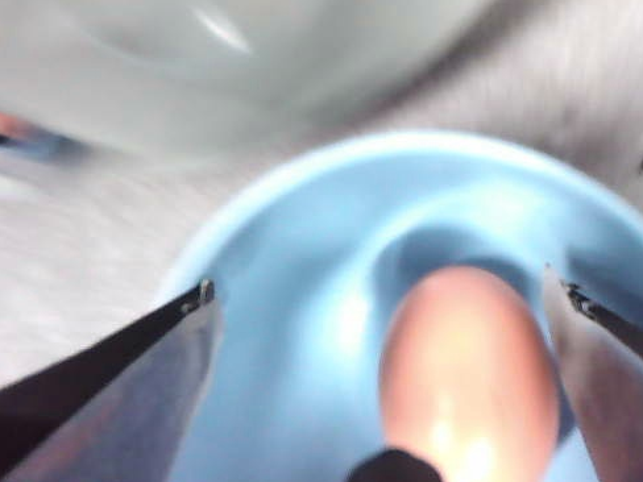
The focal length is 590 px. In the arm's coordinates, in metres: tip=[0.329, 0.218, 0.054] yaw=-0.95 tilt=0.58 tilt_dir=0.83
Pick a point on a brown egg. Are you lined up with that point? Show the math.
Brown egg: pixel (472, 374)
Going straight down, the gripper lands at: (396, 297)
Gap right in the picture ≈ 0.019 m
Gap up in the picture ≈ -0.017 m
Picture right, in the arm's axes = (cos(yaw), sin(yaw)) = (cos(-0.95), sin(-0.95)) = (0.582, -0.813)
Picture up, in the arm's axes = (-sin(yaw), cos(yaw)) = (0.813, 0.582)
Move = gap right × picture right + gap up × picture up = 0.019 × (0.582, -0.813) + (-0.017) × (0.813, 0.582) = (-0.003, -0.025) m
Target = tip + move = (0.329, 0.218) + (-0.003, -0.025) = (0.326, 0.193) m
Distance to move = √((-0.003)² + (-0.025)²) = 0.025 m
Lined up (within 0.02 m)? 0.025 ≥ 0.02, so no
